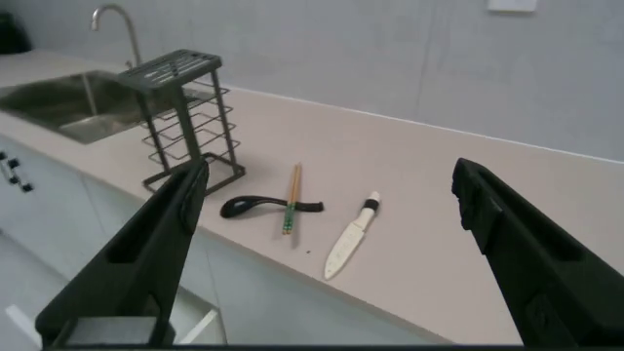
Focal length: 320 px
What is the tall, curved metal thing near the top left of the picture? It is a faucet.
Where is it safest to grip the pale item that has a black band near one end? by its handle
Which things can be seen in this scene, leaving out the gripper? sink, faucet, rack, black spoon, chopsticks, knife
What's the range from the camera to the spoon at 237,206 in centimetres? 49.8 cm
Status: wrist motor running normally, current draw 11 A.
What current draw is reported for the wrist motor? The wrist motor is drawing 11 A.
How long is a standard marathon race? A marathon is about 42.2 kilometres long.
